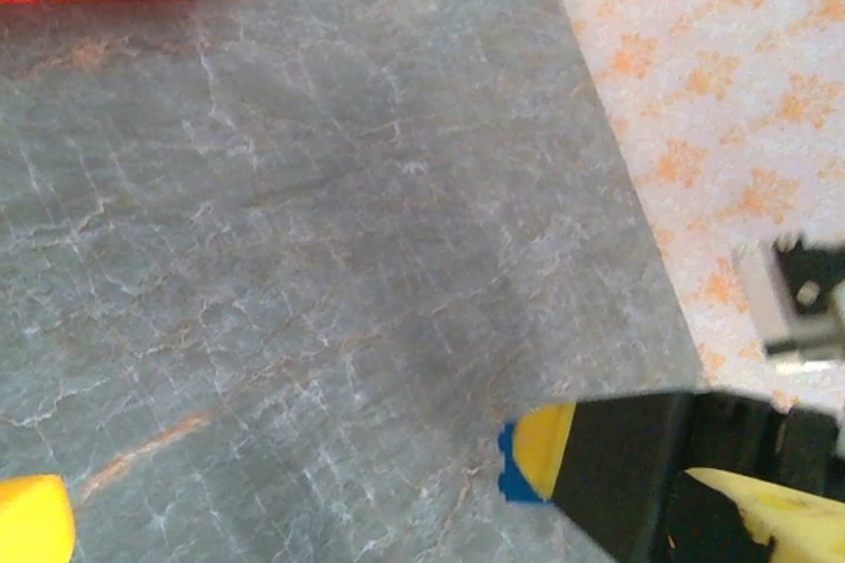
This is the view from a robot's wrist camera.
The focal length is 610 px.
jaw tip to the blue brick @ (512, 486) distance: 164 mm
